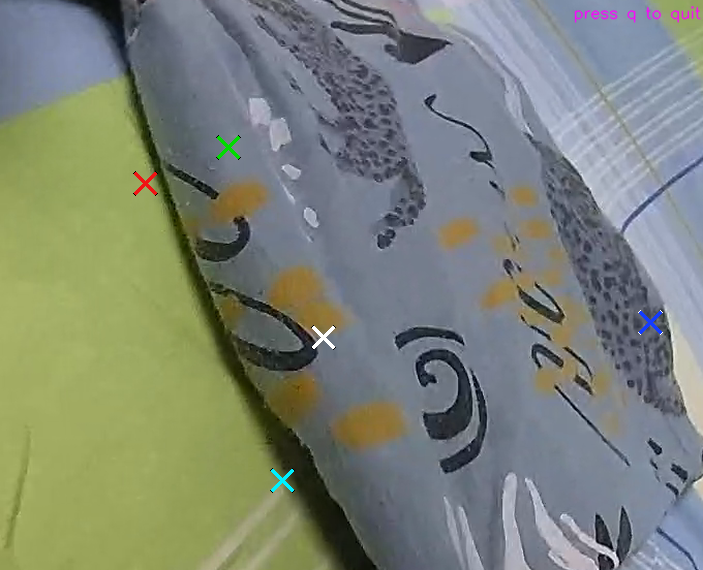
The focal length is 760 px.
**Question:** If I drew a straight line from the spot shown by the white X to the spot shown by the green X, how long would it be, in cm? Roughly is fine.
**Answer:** They're about 5 centimeters apart.

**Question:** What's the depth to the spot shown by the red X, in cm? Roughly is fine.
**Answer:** Maybe 17 centimeters.

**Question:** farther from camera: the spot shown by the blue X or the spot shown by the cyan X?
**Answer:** The more distant is the spot shown by the blue X.

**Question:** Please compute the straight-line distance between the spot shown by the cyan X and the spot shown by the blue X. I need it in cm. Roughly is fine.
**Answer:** My estimate is 17 centimeters.

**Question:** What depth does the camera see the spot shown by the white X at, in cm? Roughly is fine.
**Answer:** About 15 centimeters from the camera.

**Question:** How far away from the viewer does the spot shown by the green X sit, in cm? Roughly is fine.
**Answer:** Somewhere near 16 centimeters.

